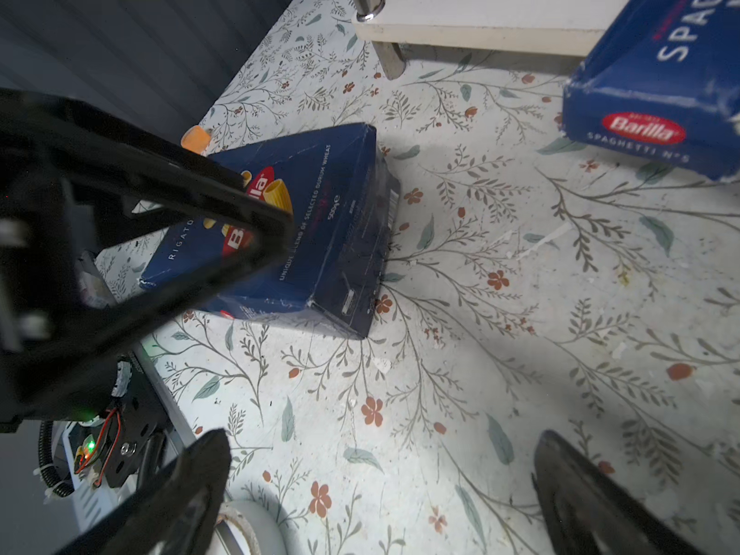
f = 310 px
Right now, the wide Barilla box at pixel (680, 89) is 160 mm from the gripper tips.
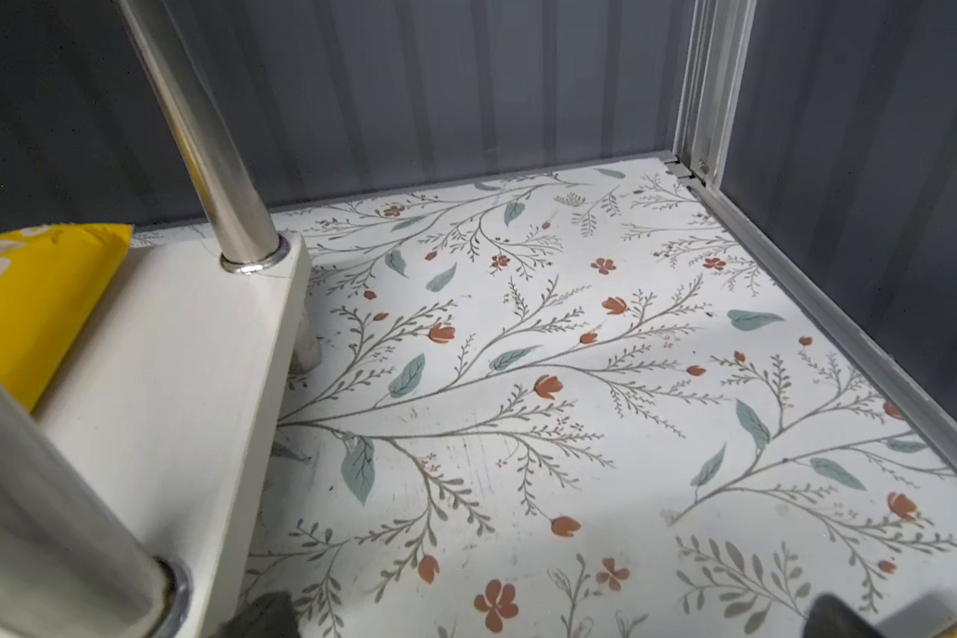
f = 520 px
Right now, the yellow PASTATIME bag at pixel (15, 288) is 226 mm from the gripper tips.
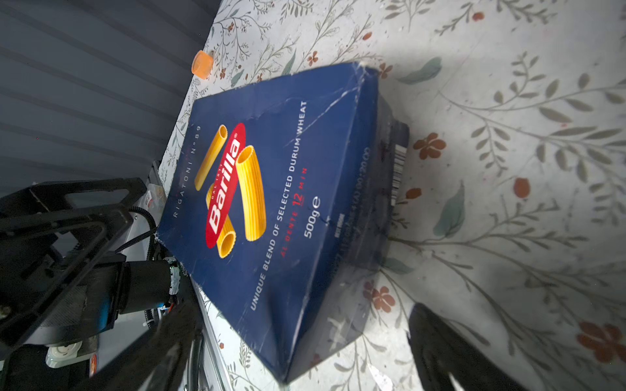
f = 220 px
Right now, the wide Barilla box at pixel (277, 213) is 48 mm from the gripper tips.
